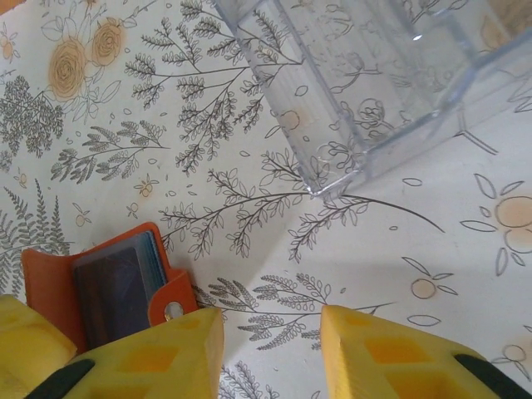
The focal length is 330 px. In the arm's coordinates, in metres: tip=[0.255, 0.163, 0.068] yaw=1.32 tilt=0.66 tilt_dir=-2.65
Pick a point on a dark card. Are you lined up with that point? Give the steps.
Dark card: pixel (117, 287)
Where the gripper would land if it went straight down: (329, 283)
Gap right in the image: about -0.118 m
Gap up in the image: about -0.010 m
Image right, in the arm's axes = (cos(yaw), sin(yaw)) = (cos(1.32), sin(1.32)) = (0.248, 0.969)
Image up, in the arm's axes = (-sin(yaw), cos(yaw)) = (-0.969, 0.248)
Move = gap right * image right + gap up * image up = -0.118 * (0.248, 0.969) + (-0.010) * (-0.969, 0.248) = (-0.020, -0.117) m
Target = tip + move = (0.255, 0.163) + (-0.020, -0.117) = (0.235, 0.046) m
Length of the move = sqrt((-0.020)^2 + (-0.117)^2) = 0.119 m
Lined up (within 0.02 m)? 0.119 >= 0.02, so no
